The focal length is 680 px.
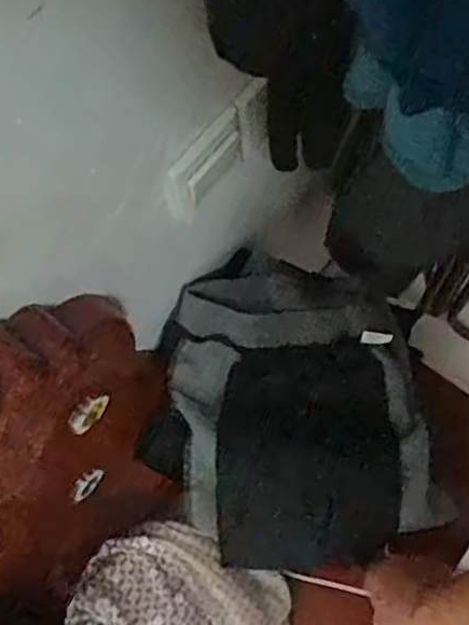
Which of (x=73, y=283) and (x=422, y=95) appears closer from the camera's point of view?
(x=422, y=95)

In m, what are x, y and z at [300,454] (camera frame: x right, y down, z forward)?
(0.069, 0.146, 0.701)

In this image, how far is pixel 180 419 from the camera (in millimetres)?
712

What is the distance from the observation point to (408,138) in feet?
1.76

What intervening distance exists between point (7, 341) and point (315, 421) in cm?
34.7

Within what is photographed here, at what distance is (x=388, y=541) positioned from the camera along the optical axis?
699mm

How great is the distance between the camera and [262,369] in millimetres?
727

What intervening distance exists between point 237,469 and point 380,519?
0.514 feet

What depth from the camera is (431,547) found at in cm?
69.1

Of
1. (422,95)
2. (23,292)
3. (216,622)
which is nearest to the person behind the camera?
(422,95)

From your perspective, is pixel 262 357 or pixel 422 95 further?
pixel 262 357

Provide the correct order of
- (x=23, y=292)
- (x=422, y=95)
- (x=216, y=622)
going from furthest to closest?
(x=23, y=292)
(x=216, y=622)
(x=422, y=95)

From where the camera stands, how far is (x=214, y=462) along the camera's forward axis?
27.62 inches

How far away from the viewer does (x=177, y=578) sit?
0.69 m

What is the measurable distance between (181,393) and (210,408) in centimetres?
3.4

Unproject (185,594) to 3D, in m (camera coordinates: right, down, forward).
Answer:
(-0.046, 0.278, 0.683)

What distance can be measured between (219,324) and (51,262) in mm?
196

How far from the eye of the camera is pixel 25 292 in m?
0.76

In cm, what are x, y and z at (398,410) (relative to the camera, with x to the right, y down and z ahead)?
(17.3, 10.3, 70.6)

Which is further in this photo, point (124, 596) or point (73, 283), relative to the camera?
point (73, 283)

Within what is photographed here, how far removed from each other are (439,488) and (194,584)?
10.48 inches

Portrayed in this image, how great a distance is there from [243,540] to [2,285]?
37.4 cm

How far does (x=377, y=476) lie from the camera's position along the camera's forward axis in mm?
697
